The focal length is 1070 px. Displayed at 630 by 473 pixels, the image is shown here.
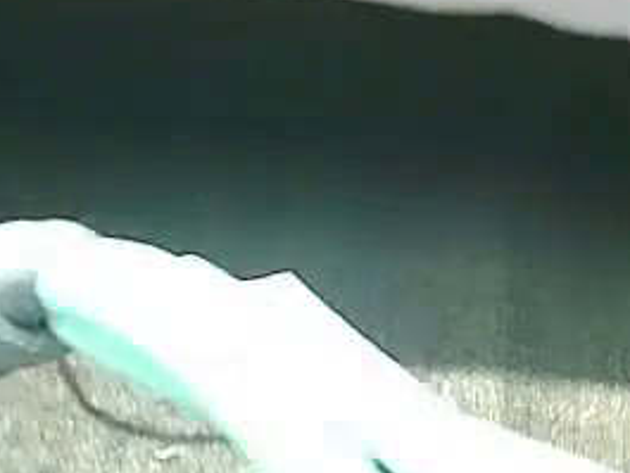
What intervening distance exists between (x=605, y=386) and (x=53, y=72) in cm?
24.1

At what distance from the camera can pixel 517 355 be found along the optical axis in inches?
15.02

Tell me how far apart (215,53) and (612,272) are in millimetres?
180

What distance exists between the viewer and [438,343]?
0.384 meters

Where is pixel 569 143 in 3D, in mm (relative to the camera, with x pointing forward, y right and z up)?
(428, 102, 38)

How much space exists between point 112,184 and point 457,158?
0.129 m

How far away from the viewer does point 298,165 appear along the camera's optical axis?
42.1 centimetres

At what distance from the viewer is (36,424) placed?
14.59 inches

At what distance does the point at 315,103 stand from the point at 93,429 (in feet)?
0.499

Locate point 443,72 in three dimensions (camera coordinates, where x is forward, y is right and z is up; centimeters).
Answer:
(44.4, 5.3, 6.8)

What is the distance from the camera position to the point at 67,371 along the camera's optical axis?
37.9cm

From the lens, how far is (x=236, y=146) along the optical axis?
0.425 meters

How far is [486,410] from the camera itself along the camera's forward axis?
0.371 meters

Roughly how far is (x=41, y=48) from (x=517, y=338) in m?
0.215

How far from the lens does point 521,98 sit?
0.439 meters

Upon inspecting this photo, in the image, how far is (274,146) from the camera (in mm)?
426

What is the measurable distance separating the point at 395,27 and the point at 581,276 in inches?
5.29

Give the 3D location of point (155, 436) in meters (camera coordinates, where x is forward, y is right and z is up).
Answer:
(0.368, -0.052, -0.067)
